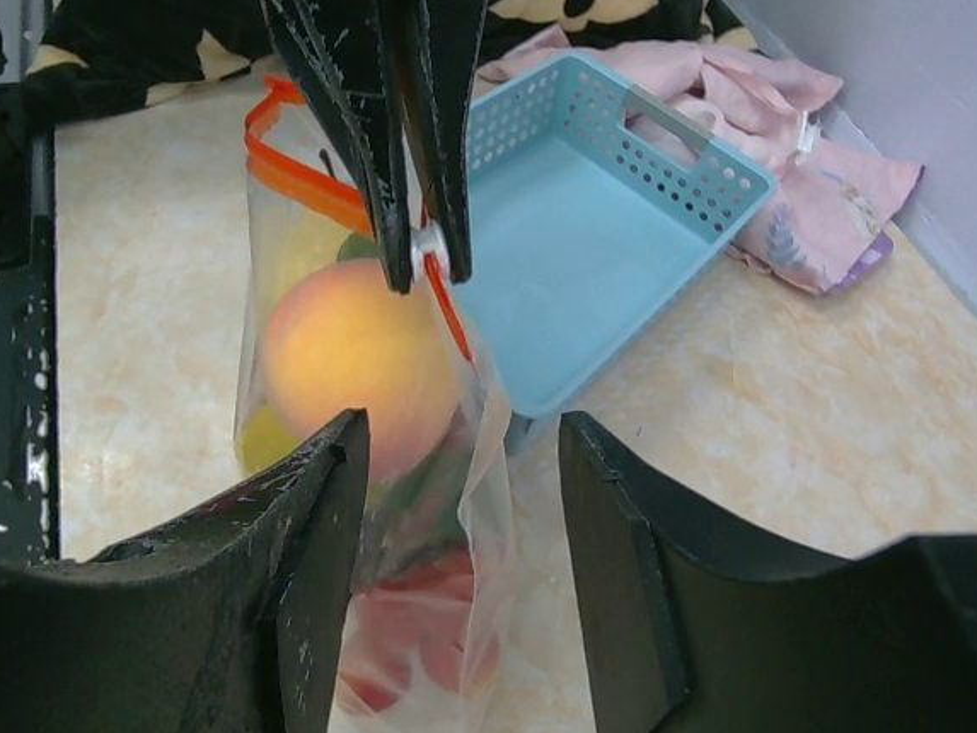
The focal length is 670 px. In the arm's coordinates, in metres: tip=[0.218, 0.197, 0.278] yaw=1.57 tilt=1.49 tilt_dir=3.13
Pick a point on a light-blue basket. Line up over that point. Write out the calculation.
Light-blue basket: at (594, 229)
Spot straight below the gripper: (395, 647)
Offset right in the image ≈ 0.140 m
Offset up in the image ≈ 0.323 m
Image right, in the arm's axes = (cos(yaw), sin(yaw)) = (cos(1.57), sin(1.57)) = (0.001, 1.000)
Image up, in the arm's axes = (-sin(yaw), cos(yaw)) = (-1.000, 0.001)
Move = offset right × image right + offset up × image up = 0.140 × (0.001, 1.000) + 0.323 × (-1.000, 0.001) = (-0.323, 0.140) m
Target = tip + move = (0.218, 0.197) + (-0.323, 0.140) = (-0.105, 0.337) m
Distance to move = √((-0.323)² + 0.140²) = 0.352 m
Lined up already (within 0.02 m)? 0.352 ≥ 0.02, so no
